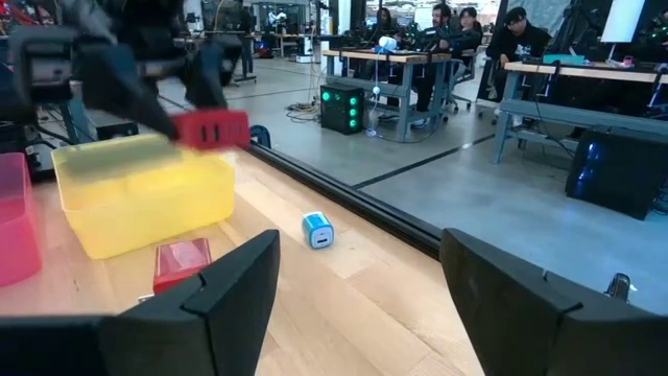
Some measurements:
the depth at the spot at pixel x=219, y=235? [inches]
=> 16.5in from the camera.
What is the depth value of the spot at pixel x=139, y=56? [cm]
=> Close to 28.4cm.
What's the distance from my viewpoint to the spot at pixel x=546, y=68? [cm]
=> Its depth is about 236.9cm.
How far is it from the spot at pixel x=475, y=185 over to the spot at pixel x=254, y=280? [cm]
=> Approximately 260.9cm.
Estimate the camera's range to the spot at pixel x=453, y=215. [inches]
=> That's 81.6in.
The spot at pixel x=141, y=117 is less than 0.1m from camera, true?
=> nope
